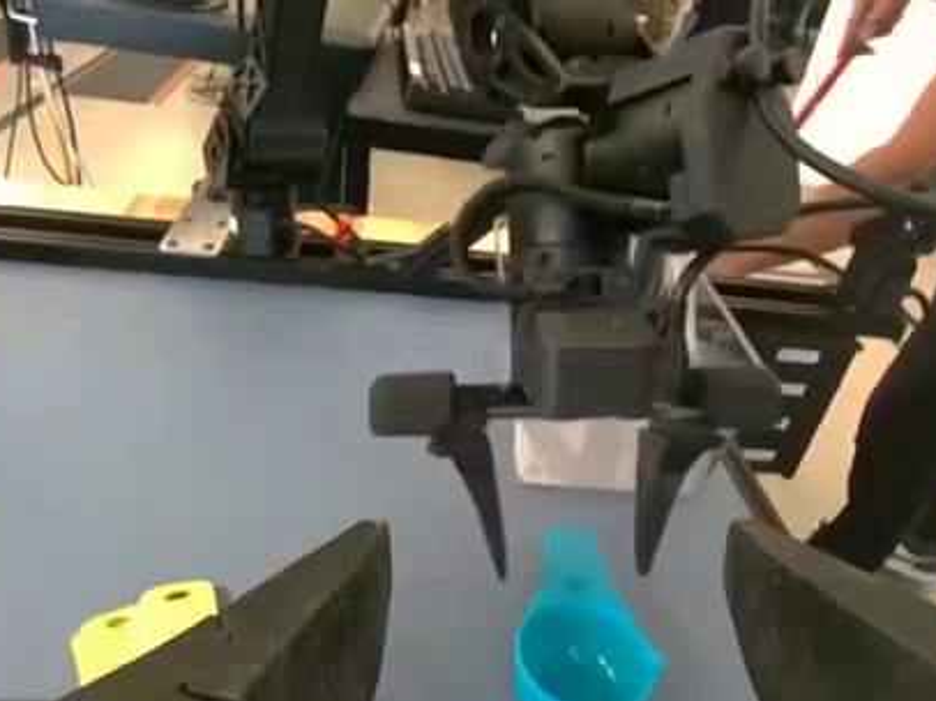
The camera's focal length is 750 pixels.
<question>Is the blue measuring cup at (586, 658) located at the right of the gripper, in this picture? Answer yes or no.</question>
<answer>Yes.</answer>
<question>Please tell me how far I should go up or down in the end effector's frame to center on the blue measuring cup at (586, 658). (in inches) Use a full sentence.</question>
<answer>In gripper coordinates, the vertical correction needed to align with the blue measuring cup at (586, 658) is 7.0 inches down.</answer>
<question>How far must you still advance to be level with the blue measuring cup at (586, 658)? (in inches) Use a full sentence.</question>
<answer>In the pointing direction, the distance still to close between the jaws and the blue measuring cup at (586, 658) is 8.3 inches.</answer>
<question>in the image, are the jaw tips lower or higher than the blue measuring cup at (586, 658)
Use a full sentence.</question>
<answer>In the image, the jaw tips appear higher than the blue measuring cup at (586, 658).</answer>
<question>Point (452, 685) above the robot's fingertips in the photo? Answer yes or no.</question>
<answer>No.</answer>
